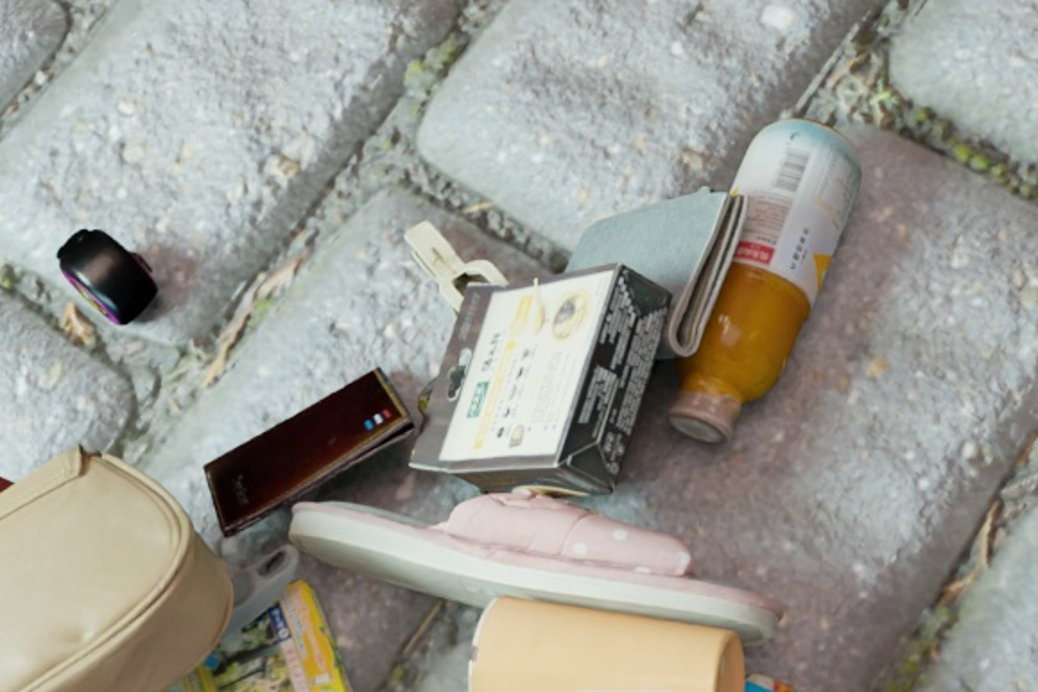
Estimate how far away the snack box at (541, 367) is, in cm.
87.1
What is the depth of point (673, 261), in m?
0.901
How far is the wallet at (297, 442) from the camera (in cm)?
93.1
